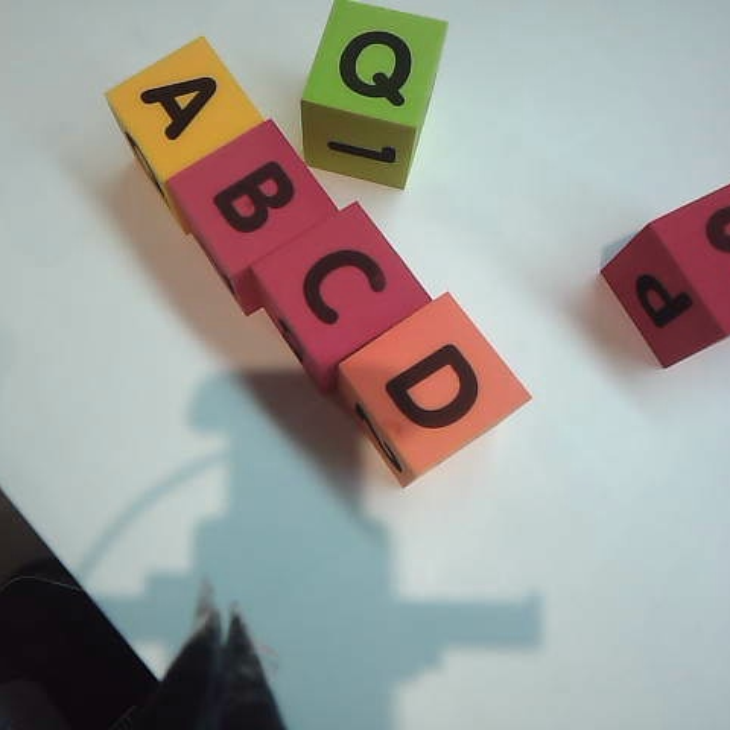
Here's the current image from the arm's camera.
[request] What vertical jog, in the gripper's own frame, puts the fingertips in line with the lime green block at (x=376, y=87)? Reply in plain English.
[reply] Estimate: 30 mm up.
[request] Along the approach vector, what's the offset from the TCP to the lime green block at (x=376, y=87)? Reply in plain English.
[reply] Looks like 237 mm.
[request] Looking at the gripper, is the yellow-orange block at (x=183, y=110) off to its left or its right? Reply in plain English.
[reply] Hmm, left.
[request] The spare pink-red block at (x=692, y=266) closer than 120 mm to the fingertips? Reply YES or NO.
[reply] NO
[request] Please estimate the fingertips' distance from the orange block at (x=434, y=382). Reply in plain English.
[reply] About 168 mm.
[request] Would moving the gripper 310 mm in its pointing direction leave it still before the yellow-orange block at (x=183, y=110)? Reply YES or NO.
[reply] NO
[request] Is the target, the lime green block at (x=376, y=87), left or right of where the fingers are? Reply in plain English.
[reply] From what I can see, right.
